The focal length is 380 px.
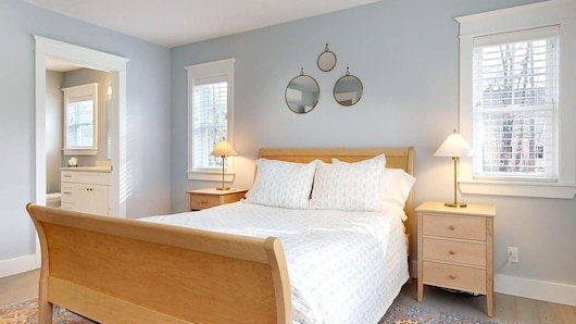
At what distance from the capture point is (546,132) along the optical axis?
2.88 meters

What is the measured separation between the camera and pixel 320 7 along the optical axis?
3.58 meters

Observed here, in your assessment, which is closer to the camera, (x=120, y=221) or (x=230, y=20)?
(x=120, y=221)

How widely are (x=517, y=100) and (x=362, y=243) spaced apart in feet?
6.04

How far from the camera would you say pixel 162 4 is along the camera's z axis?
11.5 ft

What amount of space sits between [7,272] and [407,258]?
350 cm

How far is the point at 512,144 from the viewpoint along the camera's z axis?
301 cm

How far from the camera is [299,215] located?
2856 mm

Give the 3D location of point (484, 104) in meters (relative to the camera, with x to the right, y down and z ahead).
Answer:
(1.59, -0.46, 3.08)

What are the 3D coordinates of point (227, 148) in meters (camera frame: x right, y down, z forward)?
(-0.67, -0.15, 4.13)

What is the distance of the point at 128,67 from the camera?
4.42 meters

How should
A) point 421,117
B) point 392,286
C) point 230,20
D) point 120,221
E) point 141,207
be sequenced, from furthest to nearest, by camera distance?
1. point 141,207
2. point 230,20
3. point 421,117
4. point 392,286
5. point 120,221

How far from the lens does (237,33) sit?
14.3ft

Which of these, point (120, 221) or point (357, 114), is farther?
point (357, 114)

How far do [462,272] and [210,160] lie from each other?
308 centimetres

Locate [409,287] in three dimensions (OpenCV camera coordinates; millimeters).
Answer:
(992, 1028, 3142)

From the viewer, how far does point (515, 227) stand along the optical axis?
298 cm

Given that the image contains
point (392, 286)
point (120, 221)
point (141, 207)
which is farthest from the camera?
point (141, 207)

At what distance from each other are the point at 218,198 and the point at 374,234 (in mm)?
1912

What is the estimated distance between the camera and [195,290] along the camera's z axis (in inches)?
60.9

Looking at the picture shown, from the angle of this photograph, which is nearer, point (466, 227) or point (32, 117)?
point (466, 227)

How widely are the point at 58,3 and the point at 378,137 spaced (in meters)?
3.26

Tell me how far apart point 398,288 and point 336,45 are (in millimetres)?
2312
